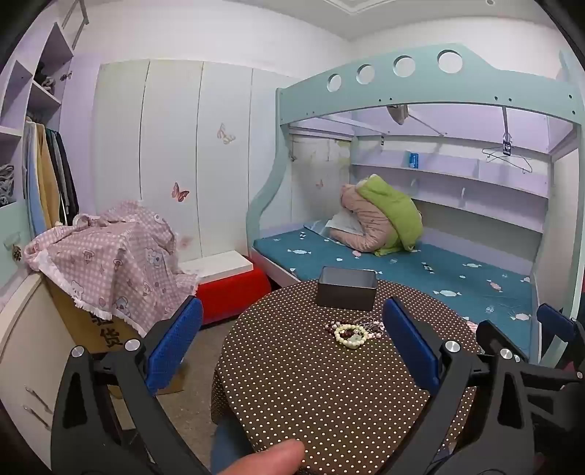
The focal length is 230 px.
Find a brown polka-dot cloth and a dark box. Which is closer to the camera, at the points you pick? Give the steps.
Brown polka-dot cloth: at (285, 376), depth ≈ 33.5 cm
Dark box: at (348, 289), depth ≈ 50.9 cm
Comparison: 33.5 < 50.9
Closer to the camera: brown polka-dot cloth
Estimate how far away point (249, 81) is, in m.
1.393
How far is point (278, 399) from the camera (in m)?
0.286
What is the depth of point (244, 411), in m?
0.259
